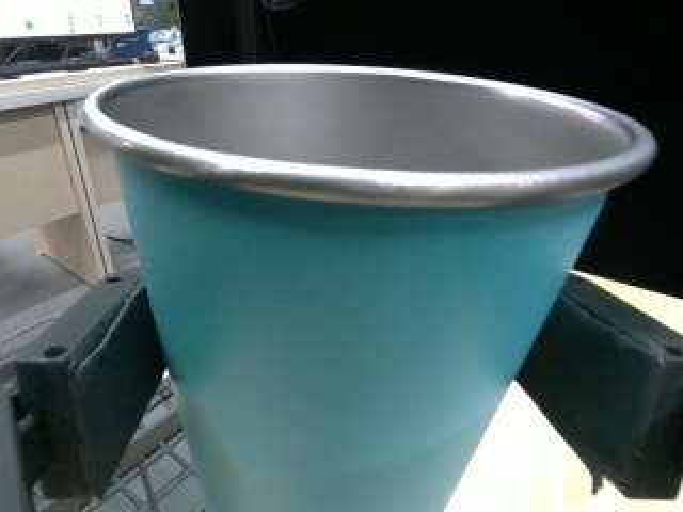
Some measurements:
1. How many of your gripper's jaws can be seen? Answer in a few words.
Two jaws
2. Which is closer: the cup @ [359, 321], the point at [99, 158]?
the cup @ [359, 321]
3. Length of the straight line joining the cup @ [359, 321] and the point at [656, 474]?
about 5 centimetres
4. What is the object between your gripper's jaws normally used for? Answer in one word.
Drinking
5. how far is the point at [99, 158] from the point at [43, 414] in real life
about 161 centimetres
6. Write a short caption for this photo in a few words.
Teal metal cup between gripper jaws
